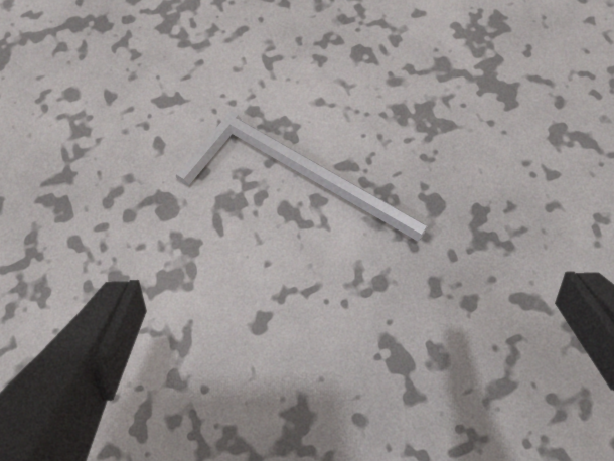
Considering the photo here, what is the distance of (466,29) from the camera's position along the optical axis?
0.20m

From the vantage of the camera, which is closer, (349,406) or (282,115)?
(349,406)

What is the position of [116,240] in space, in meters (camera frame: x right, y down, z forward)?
(-0.065, 0.003, 0.171)

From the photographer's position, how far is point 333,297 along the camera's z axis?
0.16 m

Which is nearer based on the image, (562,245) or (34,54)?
(562,245)

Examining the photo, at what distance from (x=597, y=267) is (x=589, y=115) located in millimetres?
58

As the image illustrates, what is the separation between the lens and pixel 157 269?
16.6 centimetres

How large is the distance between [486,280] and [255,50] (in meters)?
0.12

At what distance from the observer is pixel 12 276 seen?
0.17 meters

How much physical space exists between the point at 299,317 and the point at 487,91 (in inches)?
4.34

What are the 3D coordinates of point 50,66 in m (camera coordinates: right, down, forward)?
(-0.103, -0.066, 0.200)

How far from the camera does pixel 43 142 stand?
187 millimetres

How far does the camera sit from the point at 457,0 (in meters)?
0.20

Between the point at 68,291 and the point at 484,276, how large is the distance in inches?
5.35

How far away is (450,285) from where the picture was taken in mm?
160

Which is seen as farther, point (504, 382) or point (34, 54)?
point (34, 54)

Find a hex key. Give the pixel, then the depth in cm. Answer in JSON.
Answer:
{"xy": [301, 167], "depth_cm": 17.3}

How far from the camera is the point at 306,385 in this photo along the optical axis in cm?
15.0
